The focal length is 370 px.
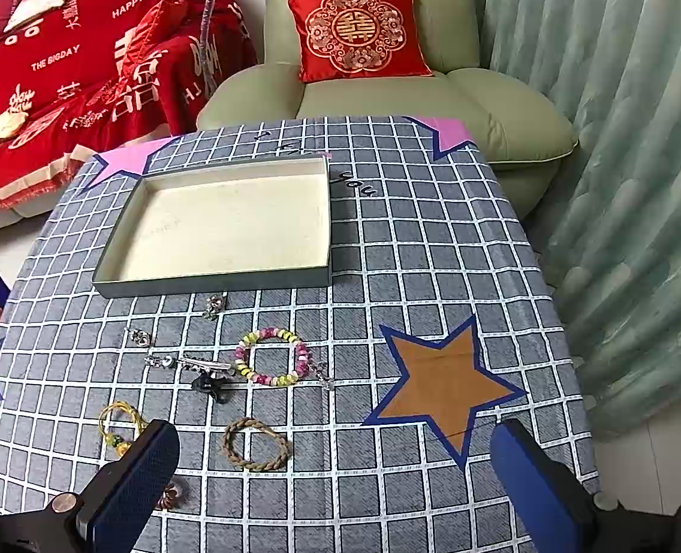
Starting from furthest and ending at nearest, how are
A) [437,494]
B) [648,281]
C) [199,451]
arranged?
[648,281], [199,451], [437,494]

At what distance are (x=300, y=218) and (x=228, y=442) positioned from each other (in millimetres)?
291

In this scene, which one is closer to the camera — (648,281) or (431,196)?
(431,196)

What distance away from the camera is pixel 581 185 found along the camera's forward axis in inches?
32.02

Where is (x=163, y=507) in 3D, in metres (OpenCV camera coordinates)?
(-0.163, 0.207, 0.261)

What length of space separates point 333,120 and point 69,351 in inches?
22.47

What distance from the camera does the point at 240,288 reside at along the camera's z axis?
0.403m

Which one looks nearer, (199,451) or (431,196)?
(199,451)

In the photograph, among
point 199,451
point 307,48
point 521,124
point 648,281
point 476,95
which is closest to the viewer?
point 199,451

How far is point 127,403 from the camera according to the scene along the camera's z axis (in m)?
0.323

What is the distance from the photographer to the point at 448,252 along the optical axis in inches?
17.49

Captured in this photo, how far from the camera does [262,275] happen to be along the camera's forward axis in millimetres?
387

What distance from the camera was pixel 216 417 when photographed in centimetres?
31.9

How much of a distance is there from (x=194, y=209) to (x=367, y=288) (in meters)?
0.276

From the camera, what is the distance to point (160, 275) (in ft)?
1.387

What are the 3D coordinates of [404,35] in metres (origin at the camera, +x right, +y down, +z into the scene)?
(0.206, -0.788, 0.998)

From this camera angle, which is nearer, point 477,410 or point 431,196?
point 477,410

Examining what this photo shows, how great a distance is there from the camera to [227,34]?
1240mm

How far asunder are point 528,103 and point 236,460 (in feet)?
3.498

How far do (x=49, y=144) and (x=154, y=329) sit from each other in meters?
1.157

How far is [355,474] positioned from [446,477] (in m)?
0.082

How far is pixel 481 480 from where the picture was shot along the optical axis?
0.278m

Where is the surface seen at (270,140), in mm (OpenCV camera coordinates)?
(-119, -240, 607)
